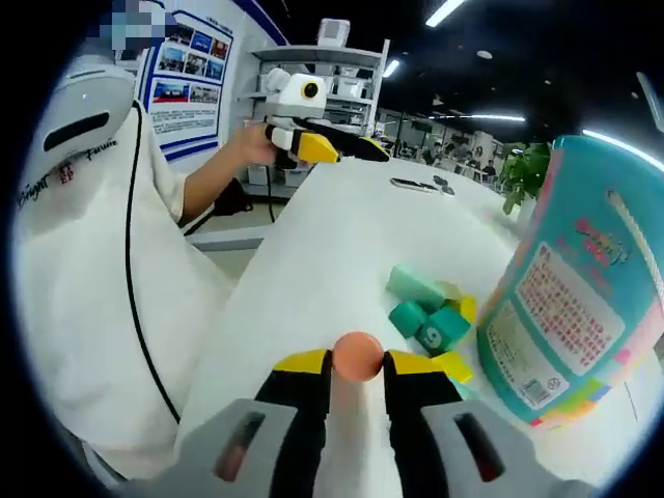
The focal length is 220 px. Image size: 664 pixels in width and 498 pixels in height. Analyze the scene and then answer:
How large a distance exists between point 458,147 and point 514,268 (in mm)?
6481

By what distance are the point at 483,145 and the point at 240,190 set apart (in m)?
5.914

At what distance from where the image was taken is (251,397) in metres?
0.109

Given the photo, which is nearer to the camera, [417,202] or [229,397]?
[229,397]

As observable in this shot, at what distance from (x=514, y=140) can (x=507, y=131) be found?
0.293 meters

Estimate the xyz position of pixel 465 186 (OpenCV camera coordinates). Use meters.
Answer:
(0.647, -0.376, 1.052)

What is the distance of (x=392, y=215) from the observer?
42.5 centimetres

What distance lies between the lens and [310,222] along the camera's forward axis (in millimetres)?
340

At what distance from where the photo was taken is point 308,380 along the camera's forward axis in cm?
7.4

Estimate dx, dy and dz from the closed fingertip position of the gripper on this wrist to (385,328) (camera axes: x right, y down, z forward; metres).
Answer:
(0.020, 0.011, 0.055)

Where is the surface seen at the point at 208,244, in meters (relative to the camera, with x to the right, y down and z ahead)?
(-0.303, -0.020, 0.395)

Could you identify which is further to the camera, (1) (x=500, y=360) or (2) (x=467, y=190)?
(2) (x=467, y=190)

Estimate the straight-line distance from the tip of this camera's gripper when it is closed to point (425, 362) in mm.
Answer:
45

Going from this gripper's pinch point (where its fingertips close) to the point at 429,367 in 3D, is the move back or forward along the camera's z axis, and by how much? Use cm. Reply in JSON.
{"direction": "back", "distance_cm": 4.3}

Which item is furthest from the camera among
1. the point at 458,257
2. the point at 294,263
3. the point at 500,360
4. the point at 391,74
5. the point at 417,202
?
the point at 391,74

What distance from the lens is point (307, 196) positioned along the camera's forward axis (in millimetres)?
443

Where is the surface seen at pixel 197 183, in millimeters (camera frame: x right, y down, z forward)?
(-268, -125, 301)

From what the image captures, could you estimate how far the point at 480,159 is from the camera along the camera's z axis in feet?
15.787

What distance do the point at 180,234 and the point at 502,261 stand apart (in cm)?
52.6

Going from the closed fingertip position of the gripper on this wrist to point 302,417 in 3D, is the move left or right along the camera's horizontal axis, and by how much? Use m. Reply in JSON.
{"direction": "left", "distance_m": 0.026}

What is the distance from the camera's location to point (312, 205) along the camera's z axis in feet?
1.313

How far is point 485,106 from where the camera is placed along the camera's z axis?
3465mm

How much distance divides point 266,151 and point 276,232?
118mm

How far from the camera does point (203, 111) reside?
4.184 ft

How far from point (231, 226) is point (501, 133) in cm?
624.5

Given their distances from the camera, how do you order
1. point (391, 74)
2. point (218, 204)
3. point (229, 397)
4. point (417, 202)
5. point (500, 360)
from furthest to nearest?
point (391, 74), point (218, 204), point (417, 202), point (500, 360), point (229, 397)

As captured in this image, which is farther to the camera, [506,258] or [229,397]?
[506,258]
